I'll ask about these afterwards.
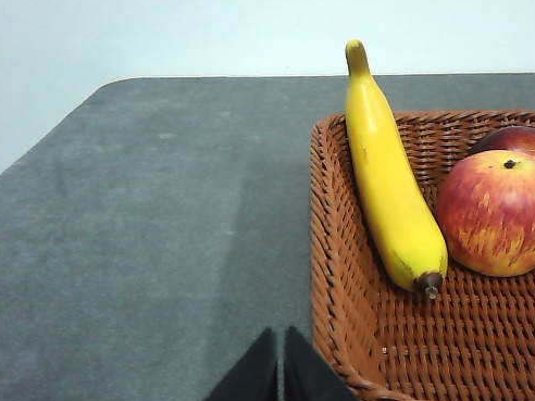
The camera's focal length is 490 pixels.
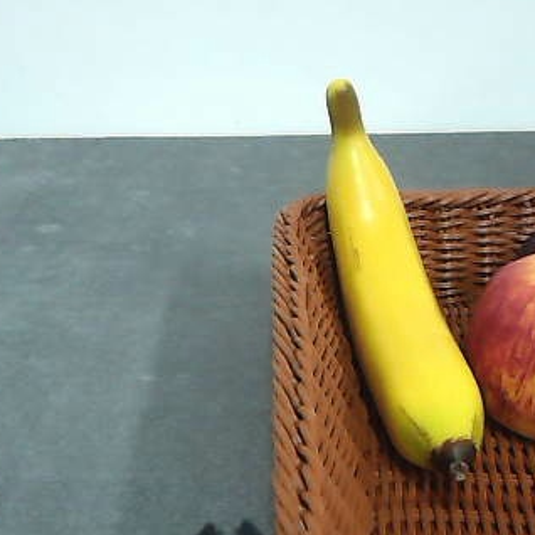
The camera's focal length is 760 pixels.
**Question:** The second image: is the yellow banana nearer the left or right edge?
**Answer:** right

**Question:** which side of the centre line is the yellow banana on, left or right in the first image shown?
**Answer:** right

